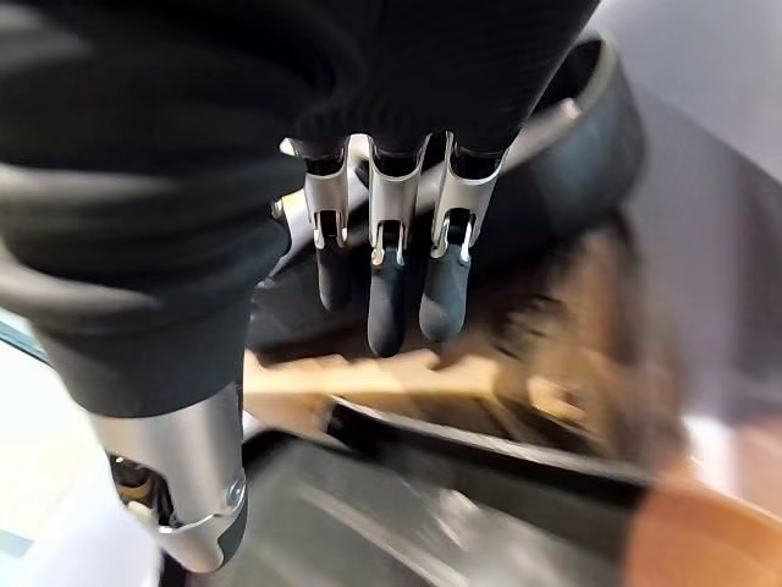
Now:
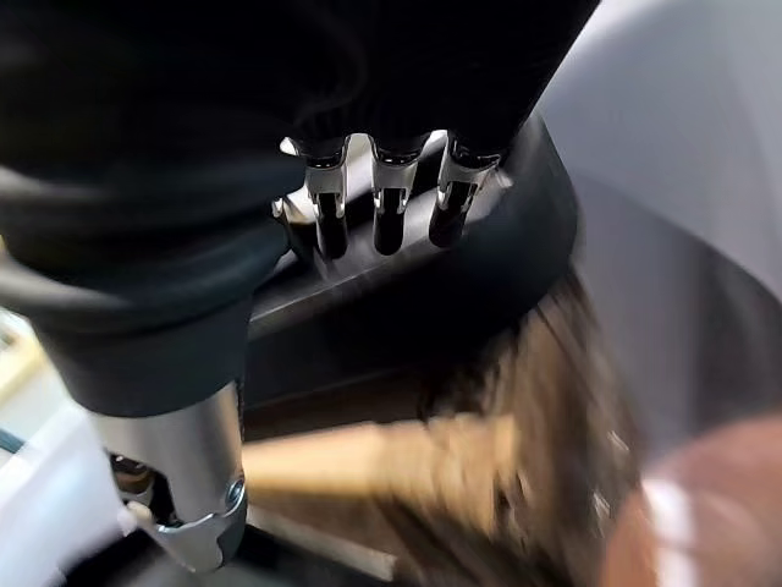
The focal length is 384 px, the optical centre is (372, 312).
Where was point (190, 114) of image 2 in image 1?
on the gripper
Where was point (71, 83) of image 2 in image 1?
on the gripper
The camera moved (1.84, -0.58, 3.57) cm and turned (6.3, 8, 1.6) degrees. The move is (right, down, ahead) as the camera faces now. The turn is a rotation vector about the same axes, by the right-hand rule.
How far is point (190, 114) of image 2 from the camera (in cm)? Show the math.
In image 1: it moves with the camera, so can't triangulate
Depth: about 4.9 cm
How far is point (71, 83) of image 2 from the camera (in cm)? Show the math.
In image 1: it moves with the camera, so can't triangulate
Depth: about 4.1 cm
